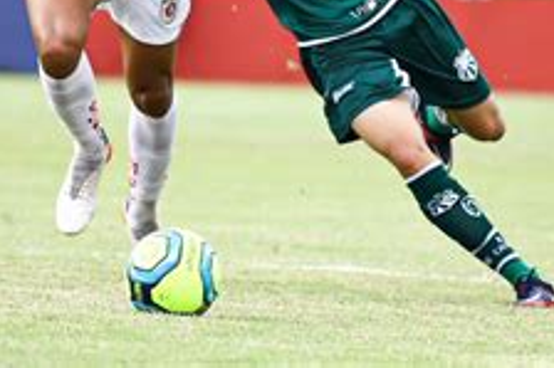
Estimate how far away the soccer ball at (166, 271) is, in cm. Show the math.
Opposite edges: (125, 271), (216, 272)
True size ≈ 29.2 cm
Apparent size = √((216 − 125)² + (272 − 271)²) = 91 px
Focal length ≈ 5080 px
Distance = focal length × true size ÷ apparent size = 5080 × 29.2 ÷ 91 = 1630.1 cm
